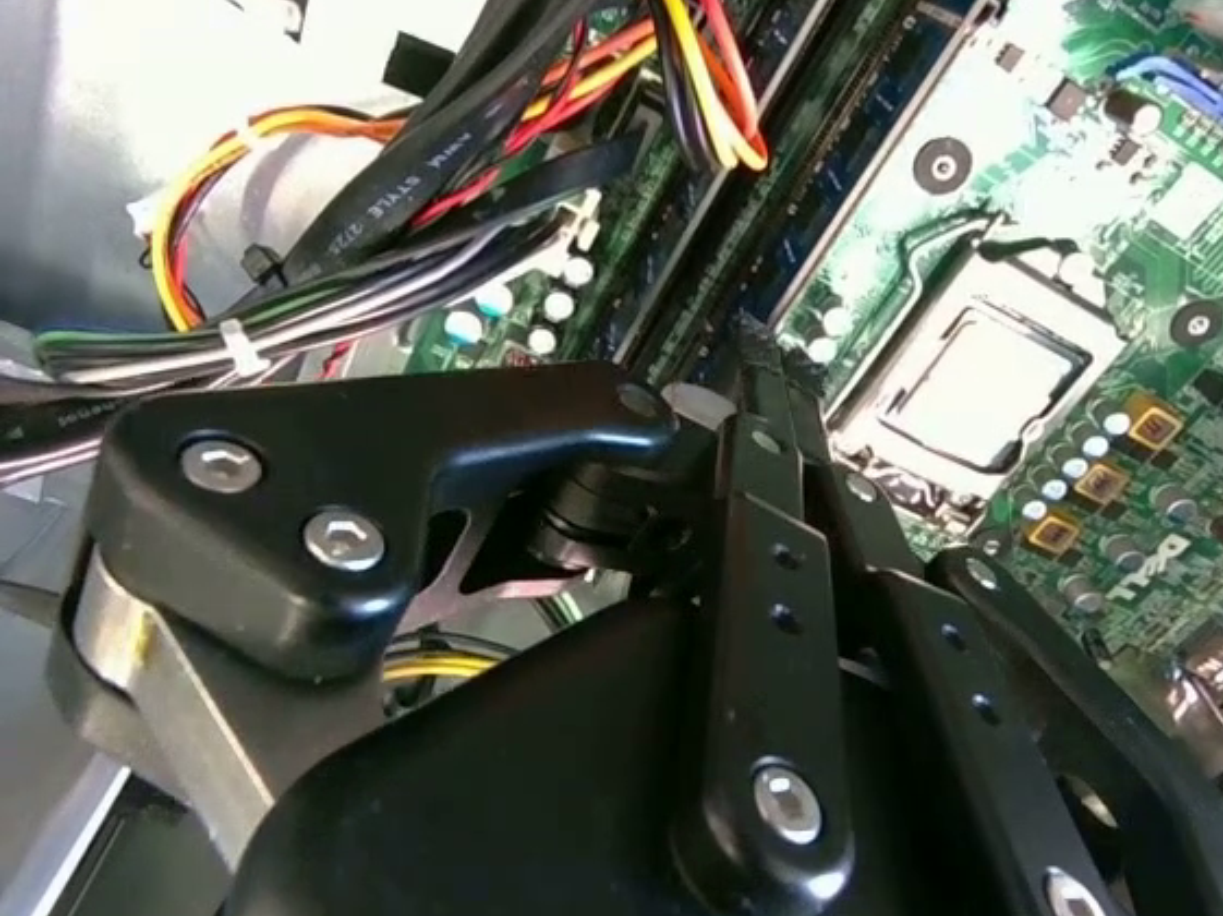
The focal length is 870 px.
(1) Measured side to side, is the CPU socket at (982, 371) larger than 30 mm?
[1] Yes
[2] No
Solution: 1
